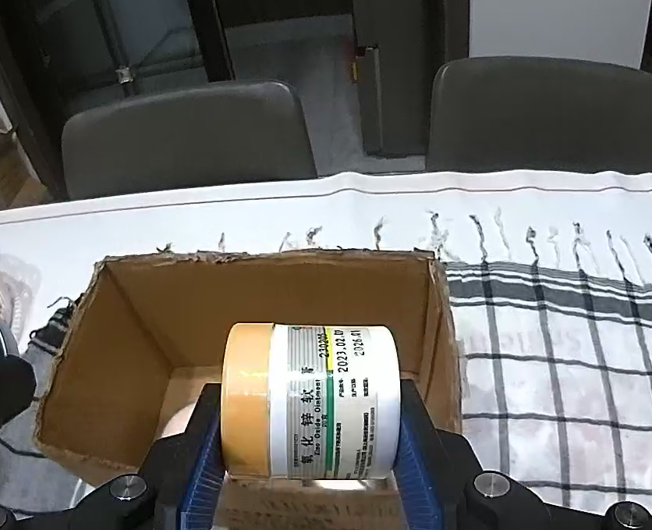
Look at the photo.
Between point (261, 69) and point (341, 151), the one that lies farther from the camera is point (261, 69).
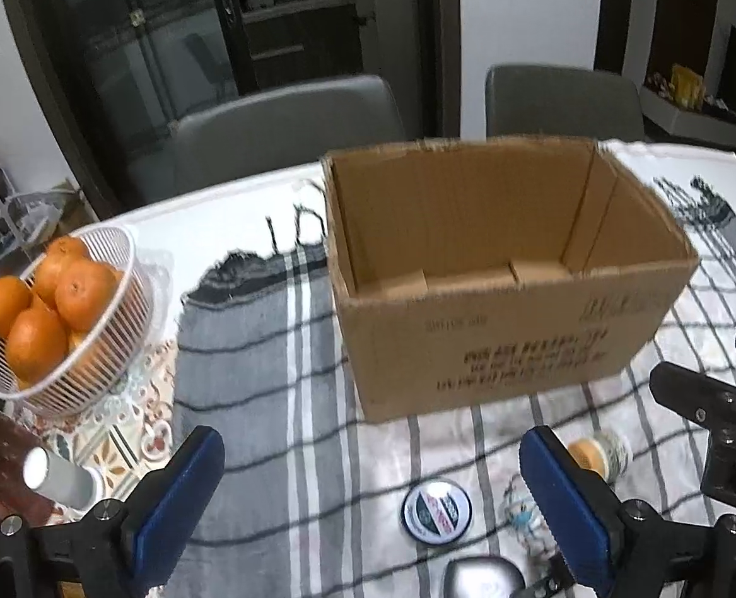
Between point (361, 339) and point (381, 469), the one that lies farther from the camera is point (381, 469).
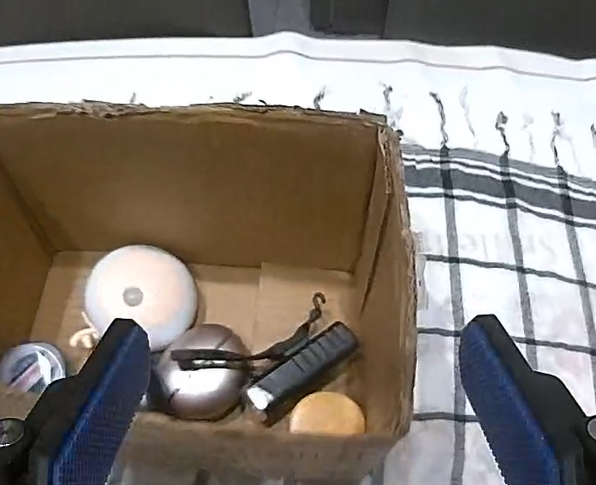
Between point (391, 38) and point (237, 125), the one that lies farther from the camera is point (391, 38).
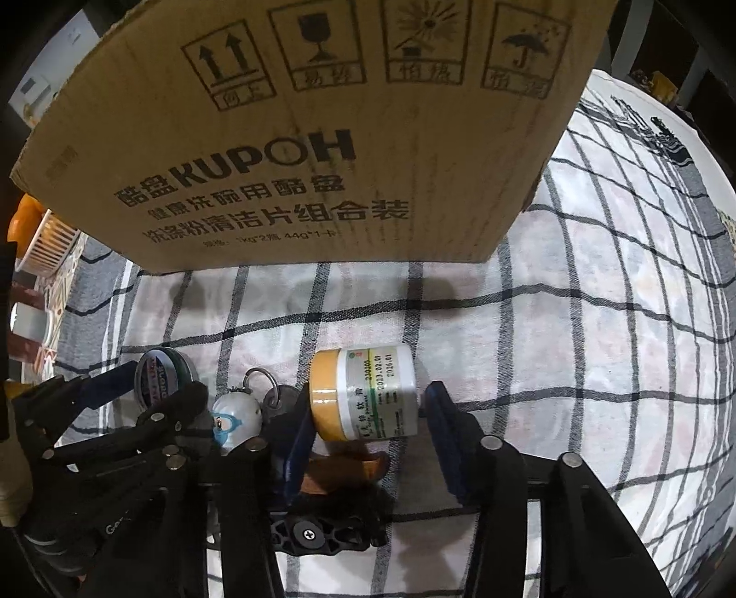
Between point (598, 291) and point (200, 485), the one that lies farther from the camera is point (598, 291).
